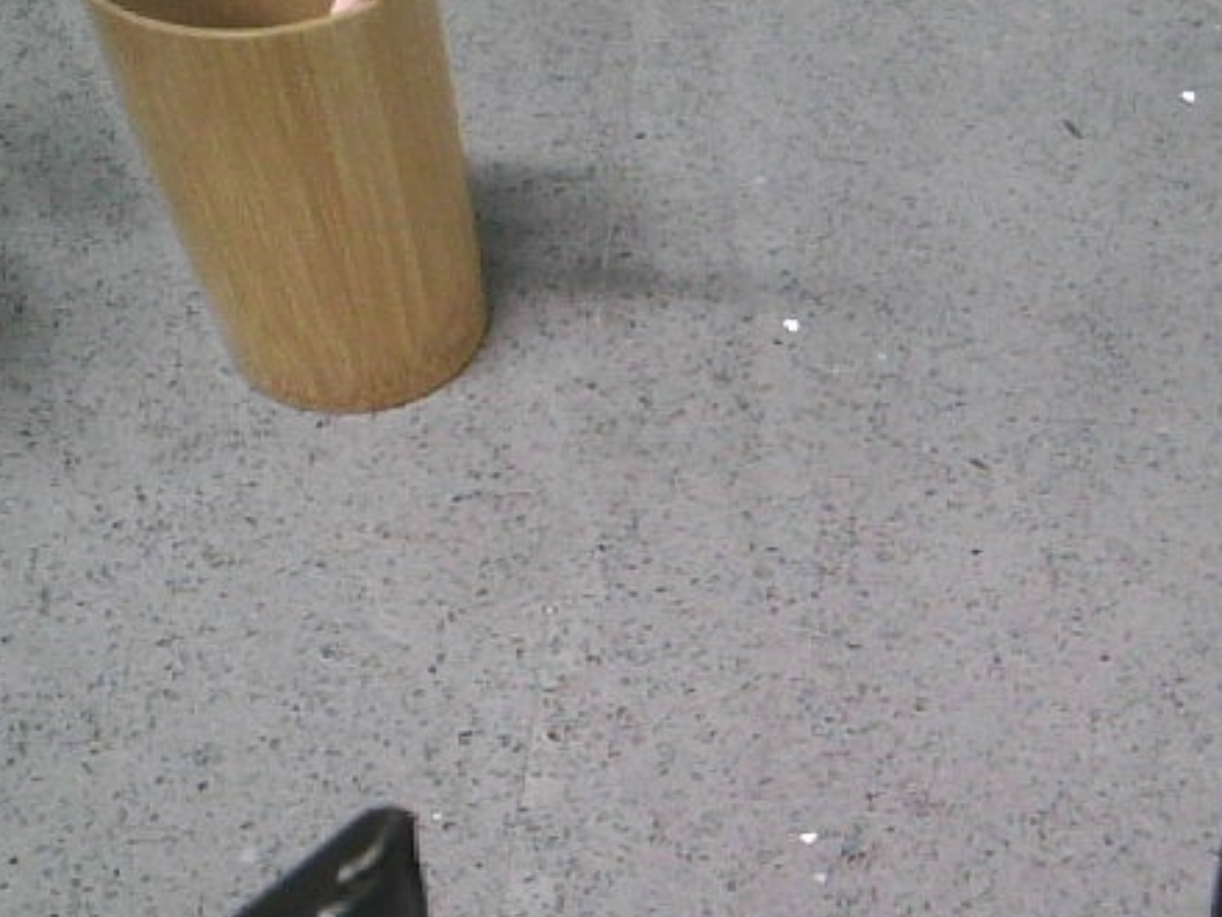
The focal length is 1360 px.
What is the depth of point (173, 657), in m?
0.360
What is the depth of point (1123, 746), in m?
0.363
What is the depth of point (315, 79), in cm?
32.1
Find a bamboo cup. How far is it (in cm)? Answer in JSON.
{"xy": [293, 126], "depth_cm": 32.8}
